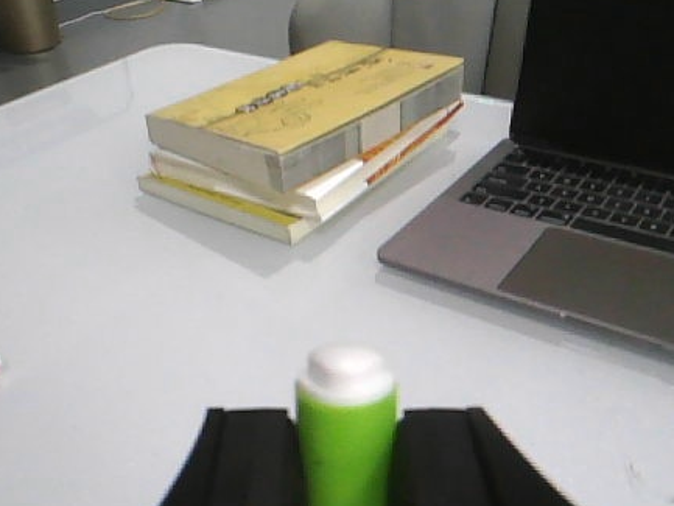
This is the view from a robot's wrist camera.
The camera is separated from the green marker at (x=349, y=505) by 11.1cm.
For point (x=308, y=223) versus point (x=120, y=130), closer to the camera is point (x=308, y=223).
Of point (x=35, y=486) and point (x=2, y=196), the more remote from the camera is point (x=2, y=196).
